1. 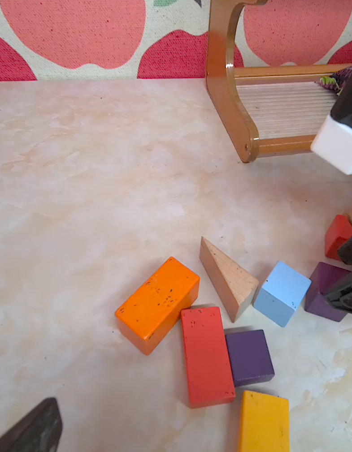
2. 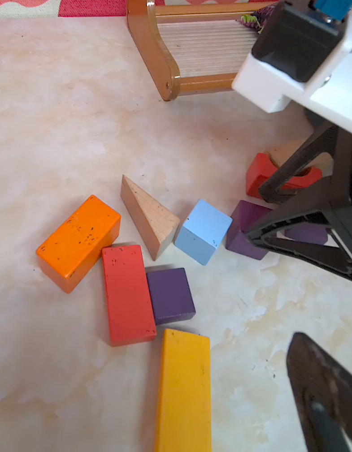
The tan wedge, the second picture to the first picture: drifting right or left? Right.
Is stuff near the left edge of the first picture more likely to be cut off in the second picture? Yes.
